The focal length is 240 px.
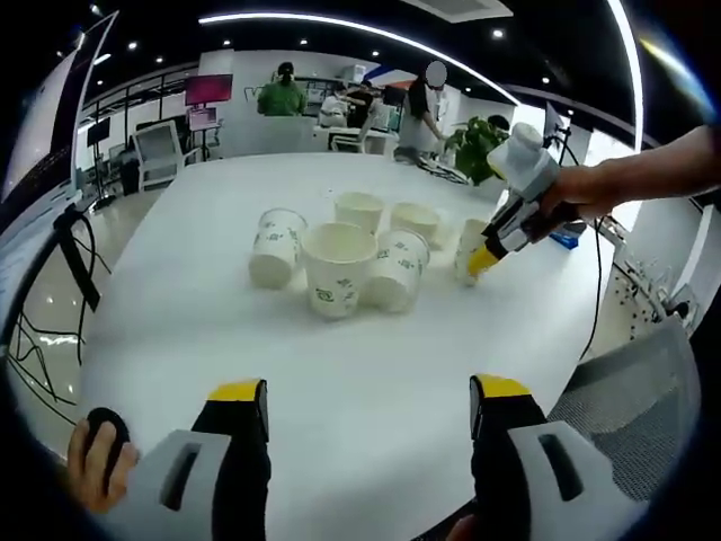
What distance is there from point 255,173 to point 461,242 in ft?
2.15

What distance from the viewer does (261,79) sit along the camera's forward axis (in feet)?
10.15

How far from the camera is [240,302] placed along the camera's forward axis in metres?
0.24

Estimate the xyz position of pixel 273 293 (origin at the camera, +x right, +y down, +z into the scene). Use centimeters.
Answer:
(-11.1, 2.8, 26.5)

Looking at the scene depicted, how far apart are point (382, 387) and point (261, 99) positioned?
2.45 m

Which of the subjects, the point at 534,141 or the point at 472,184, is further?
the point at 472,184

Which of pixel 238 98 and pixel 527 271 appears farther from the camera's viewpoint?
pixel 238 98

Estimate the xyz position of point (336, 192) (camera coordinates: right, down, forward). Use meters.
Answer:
(-0.077, -0.194, 0.571)

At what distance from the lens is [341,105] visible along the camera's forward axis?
3.42 meters

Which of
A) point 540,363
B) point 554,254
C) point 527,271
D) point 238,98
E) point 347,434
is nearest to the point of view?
point 347,434

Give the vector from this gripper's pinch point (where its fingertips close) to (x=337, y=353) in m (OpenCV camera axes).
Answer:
(-0.026, 0.030, 0.093)

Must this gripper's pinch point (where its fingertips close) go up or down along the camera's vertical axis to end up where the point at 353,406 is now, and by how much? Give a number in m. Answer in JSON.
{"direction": "down", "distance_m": 0.064}

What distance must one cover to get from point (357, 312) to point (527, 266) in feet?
1.29

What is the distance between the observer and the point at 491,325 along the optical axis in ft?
0.90

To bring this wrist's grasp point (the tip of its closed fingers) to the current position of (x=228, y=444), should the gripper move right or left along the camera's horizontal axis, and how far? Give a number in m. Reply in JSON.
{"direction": "left", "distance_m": 0.043}

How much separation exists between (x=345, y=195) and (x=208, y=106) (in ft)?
9.53

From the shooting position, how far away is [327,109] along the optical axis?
3.42 m

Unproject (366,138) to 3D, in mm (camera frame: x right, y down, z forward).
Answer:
(-4, -1771, 2852)

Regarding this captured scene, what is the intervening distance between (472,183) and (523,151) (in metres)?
0.66

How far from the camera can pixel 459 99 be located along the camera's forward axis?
441.4 cm

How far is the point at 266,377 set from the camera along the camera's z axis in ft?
0.60

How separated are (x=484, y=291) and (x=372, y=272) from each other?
19.6 centimetres

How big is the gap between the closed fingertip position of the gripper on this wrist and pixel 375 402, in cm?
8.5

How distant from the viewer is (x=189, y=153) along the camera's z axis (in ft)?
4.42

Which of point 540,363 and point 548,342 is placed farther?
point 548,342

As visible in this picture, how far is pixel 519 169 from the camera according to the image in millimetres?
211

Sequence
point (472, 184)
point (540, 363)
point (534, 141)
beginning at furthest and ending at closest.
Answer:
1. point (472, 184)
2. point (540, 363)
3. point (534, 141)
